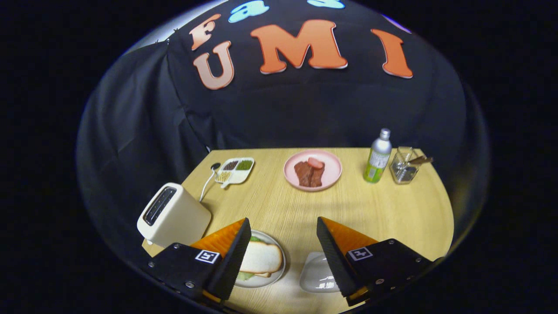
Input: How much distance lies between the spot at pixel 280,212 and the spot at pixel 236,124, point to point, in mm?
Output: approximately 640 mm
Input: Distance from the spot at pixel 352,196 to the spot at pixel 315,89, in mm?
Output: approximately 465 mm
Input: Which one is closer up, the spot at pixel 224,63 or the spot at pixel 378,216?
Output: the spot at pixel 378,216
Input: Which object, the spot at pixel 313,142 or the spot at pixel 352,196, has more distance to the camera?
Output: the spot at pixel 313,142
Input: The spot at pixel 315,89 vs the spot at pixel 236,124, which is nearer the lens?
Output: the spot at pixel 315,89
